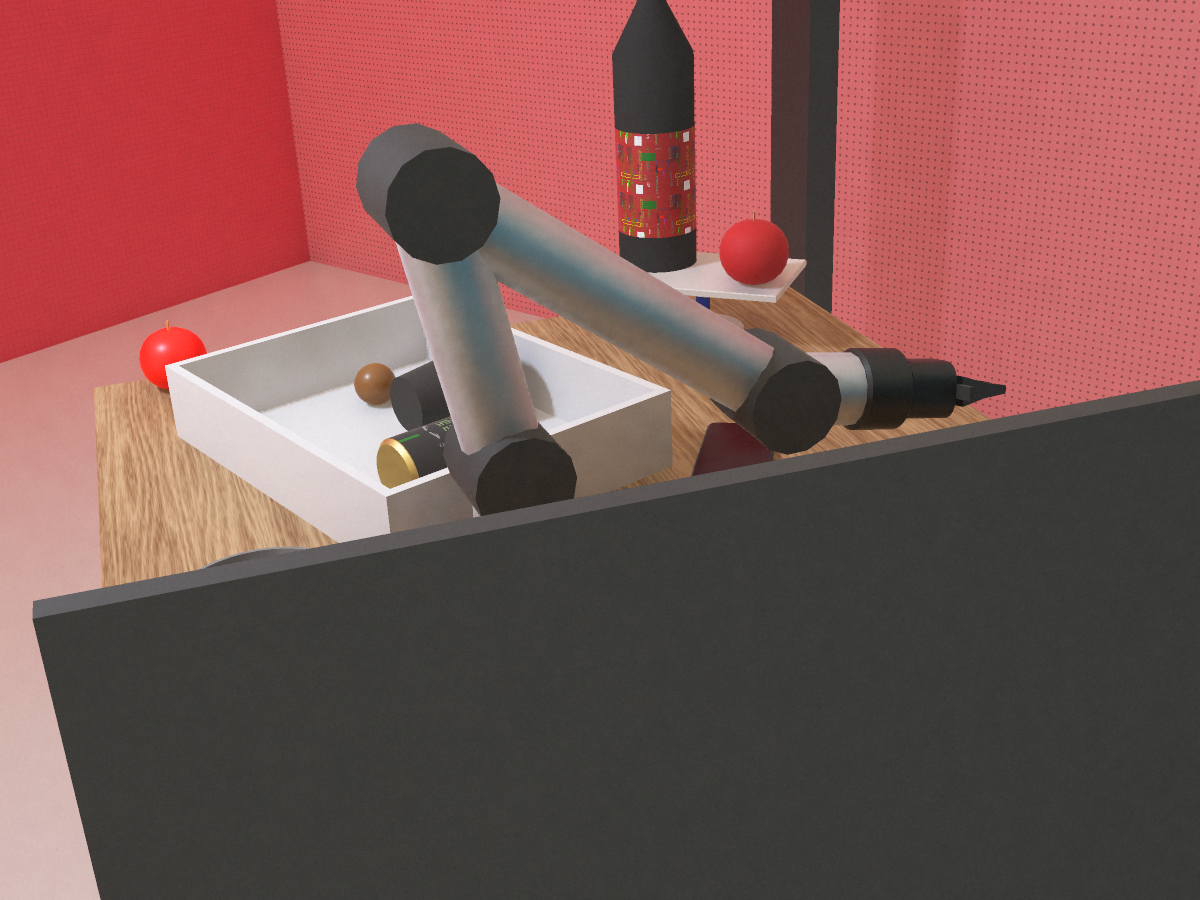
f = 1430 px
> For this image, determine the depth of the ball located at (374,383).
It's about 1.44 metres away.
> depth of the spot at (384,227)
Around 0.95 metres.
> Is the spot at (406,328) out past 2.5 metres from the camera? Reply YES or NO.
NO
